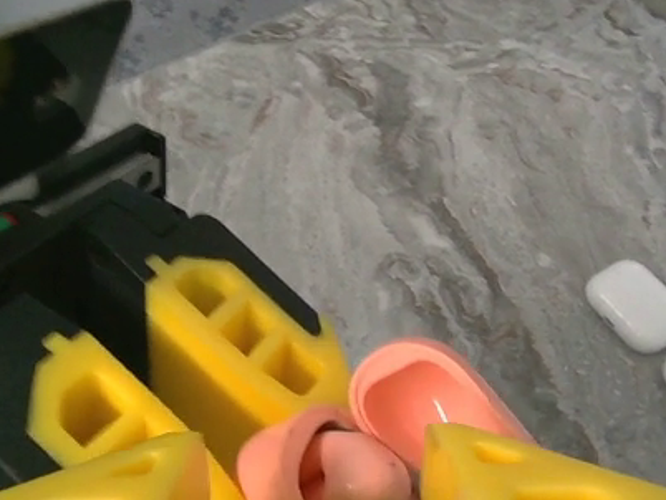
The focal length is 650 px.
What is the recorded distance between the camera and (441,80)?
56.6 cm

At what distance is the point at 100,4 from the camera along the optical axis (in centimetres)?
8.8

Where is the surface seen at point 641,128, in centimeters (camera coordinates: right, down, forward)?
(24.5, -9.7, 51.7)

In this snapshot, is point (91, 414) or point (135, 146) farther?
point (135, 146)

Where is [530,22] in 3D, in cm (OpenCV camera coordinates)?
(18.5, -21.3, 59.9)

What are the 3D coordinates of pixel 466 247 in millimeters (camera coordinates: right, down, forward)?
(95, -2, 468)

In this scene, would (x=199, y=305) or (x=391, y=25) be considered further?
(x=391, y=25)

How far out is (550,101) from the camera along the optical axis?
21.25 inches

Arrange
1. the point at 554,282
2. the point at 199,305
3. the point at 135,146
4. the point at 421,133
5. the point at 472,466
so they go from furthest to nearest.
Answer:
the point at 421,133, the point at 554,282, the point at 135,146, the point at 199,305, the point at 472,466

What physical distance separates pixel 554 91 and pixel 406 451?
498 mm

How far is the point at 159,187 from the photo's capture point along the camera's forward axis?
0.171 m

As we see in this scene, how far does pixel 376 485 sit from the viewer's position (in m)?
0.103

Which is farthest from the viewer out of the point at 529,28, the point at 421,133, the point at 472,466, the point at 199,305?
the point at 529,28

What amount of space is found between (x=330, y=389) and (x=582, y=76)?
0.504 metres

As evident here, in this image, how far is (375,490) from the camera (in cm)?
10.3

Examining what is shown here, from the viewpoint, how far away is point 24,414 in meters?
0.105

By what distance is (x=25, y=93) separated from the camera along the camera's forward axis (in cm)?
9.0

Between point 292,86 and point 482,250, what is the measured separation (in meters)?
0.234

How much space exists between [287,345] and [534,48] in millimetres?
521

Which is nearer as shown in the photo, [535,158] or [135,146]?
[135,146]

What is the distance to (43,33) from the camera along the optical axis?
8.3 cm

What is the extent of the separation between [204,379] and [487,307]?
335mm

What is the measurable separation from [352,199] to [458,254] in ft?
0.302
